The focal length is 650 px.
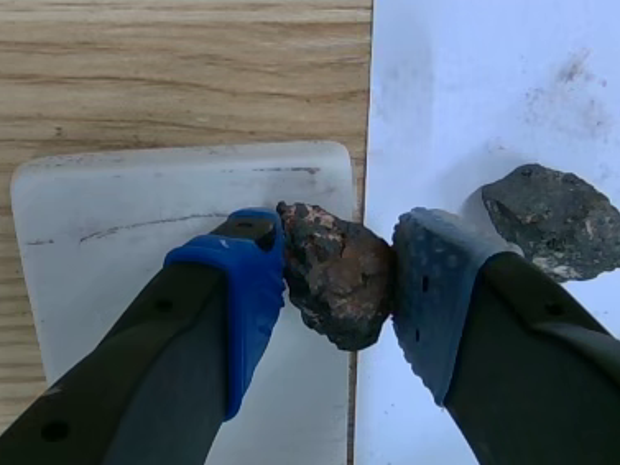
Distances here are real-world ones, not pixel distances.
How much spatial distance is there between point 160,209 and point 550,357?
6.9 cm

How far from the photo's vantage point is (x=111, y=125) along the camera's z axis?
0.122m

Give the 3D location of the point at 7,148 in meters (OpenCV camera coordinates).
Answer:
(-0.057, -0.016, 0.120)

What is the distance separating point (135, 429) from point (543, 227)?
0.278ft

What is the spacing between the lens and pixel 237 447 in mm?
139

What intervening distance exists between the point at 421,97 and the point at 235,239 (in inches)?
1.82

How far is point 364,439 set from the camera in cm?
16.0

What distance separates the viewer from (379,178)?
13.4cm

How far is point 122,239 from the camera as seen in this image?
0.380 ft

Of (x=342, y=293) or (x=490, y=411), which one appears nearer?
(x=490, y=411)

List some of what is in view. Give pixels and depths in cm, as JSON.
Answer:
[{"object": "streak plate", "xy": [132, 250], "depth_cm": 11.7}, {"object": "brownish mineral", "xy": [336, 275], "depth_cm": 12.9}, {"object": "stones", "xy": [556, 220], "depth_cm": 12.5}]

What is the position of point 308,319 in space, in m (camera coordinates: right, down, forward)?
(0.000, 0.019, 0.137)

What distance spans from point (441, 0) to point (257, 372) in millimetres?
81

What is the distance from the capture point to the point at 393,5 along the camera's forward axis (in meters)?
0.122

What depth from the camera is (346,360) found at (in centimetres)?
13.8

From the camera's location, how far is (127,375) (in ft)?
0.264

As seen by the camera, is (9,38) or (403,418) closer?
(9,38)

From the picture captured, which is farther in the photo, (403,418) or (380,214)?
(403,418)
